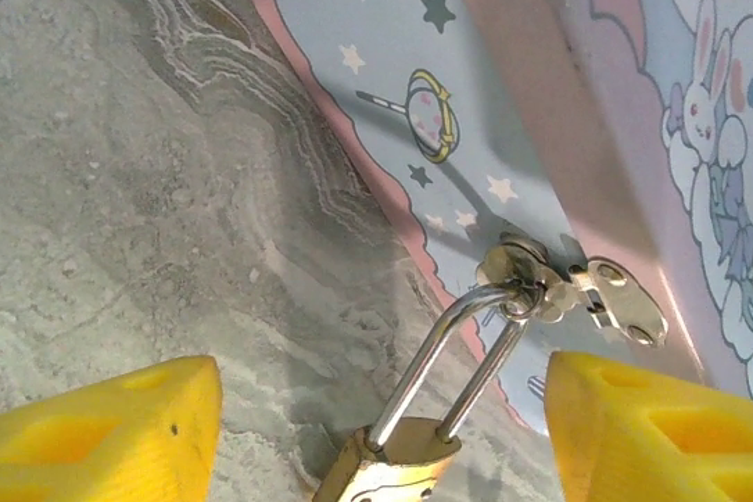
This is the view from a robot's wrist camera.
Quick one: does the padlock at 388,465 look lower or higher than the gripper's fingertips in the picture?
lower
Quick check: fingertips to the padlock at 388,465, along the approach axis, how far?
1.3 cm
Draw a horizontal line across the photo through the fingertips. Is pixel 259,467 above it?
no
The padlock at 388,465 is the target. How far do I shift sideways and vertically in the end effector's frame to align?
right 0.2 cm, then down 3.7 cm
